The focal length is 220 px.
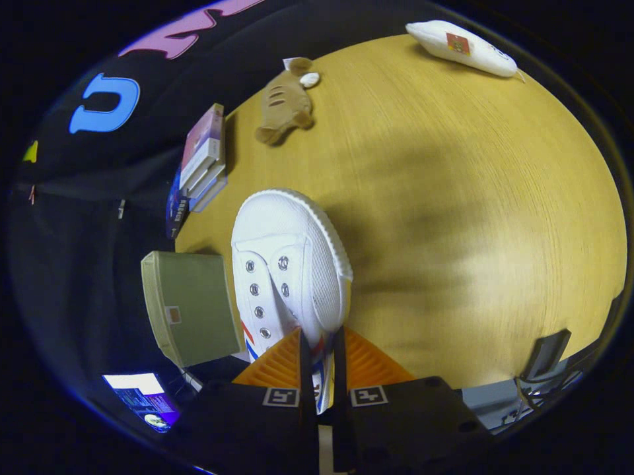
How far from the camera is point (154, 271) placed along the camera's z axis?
1.046 feet

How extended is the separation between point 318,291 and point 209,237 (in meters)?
0.50

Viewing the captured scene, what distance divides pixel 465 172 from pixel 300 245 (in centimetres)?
21.2

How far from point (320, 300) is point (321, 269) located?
22 mm

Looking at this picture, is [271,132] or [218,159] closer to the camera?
[271,132]

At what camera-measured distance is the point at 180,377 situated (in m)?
0.74

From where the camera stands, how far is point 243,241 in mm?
155

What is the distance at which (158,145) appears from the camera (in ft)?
2.23

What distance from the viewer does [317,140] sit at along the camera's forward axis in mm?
332

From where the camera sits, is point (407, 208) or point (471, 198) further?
point (407, 208)

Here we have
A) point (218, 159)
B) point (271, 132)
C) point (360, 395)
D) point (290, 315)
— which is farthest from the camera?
point (218, 159)

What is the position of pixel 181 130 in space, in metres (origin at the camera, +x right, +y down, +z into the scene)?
(-0.545, -0.496, 0.641)

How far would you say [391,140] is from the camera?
254 millimetres

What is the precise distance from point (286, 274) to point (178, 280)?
34.3 cm

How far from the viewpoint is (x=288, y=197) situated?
13.7 cm

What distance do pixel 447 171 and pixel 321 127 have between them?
22.8 centimetres

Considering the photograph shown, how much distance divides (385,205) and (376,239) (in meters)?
0.05

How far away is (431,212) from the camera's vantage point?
0.722ft

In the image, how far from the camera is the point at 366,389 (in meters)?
0.06

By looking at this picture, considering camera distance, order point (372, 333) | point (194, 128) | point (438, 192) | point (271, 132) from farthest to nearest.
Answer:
point (194, 128), point (271, 132), point (372, 333), point (438, 192)

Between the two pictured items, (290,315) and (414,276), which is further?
(414,276)

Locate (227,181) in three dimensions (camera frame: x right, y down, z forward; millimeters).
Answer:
(-224, -163, 494)

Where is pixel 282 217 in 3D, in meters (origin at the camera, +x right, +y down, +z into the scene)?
(-0.022, -0.015, 0.135)
